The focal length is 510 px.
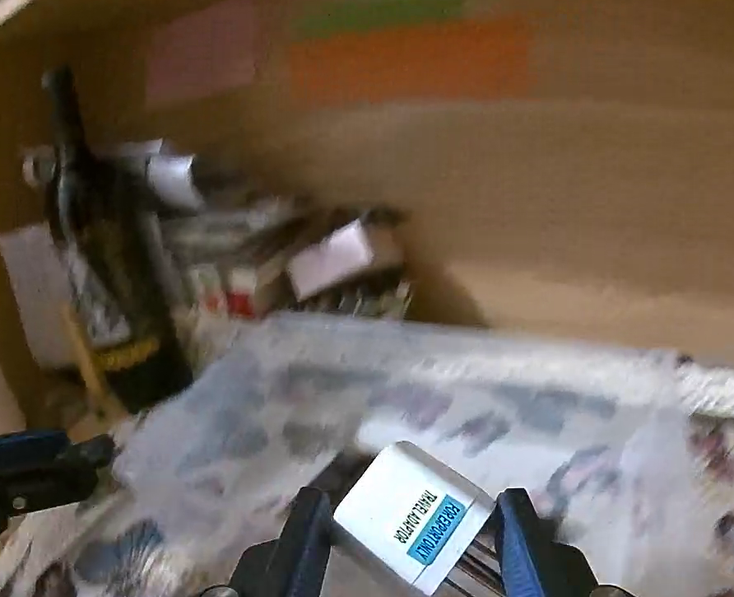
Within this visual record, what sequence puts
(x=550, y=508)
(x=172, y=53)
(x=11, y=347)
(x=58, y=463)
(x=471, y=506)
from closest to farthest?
(x=471, y=506)
(x=58, y=463)
(x=550, y=508)
(x=11, y=347)
(x=172, y=53)

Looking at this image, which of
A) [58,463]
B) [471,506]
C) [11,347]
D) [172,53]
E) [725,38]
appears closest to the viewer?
[471,506]

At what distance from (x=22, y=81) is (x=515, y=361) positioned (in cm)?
54.8

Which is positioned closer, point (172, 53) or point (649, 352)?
point (649, 352)

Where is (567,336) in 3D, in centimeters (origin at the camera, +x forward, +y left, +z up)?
(42.0, -17.4, -3.0)

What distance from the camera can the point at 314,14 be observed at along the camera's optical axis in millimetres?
388

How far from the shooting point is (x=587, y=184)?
36.3cm

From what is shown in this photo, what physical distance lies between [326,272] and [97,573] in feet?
0.898

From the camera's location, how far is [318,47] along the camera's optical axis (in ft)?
1.312

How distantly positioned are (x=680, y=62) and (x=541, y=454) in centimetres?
29.9

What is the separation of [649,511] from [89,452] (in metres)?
0.282

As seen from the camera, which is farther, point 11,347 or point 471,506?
point 11,347

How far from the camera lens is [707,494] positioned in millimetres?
228

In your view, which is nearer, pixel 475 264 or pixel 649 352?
pixel 649 352

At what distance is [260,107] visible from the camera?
445 millimetres

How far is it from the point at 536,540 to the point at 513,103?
348 mm

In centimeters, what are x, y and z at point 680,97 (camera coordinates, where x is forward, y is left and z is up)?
(30.3, -22.3, 15.9)

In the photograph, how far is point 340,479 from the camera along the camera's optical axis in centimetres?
27.9

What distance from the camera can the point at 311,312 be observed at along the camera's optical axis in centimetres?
41.1

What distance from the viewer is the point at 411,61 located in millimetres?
377

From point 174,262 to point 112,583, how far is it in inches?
9.77

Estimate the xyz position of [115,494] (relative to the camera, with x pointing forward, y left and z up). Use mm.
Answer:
(297, 174, -125)

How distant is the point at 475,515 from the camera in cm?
9.9
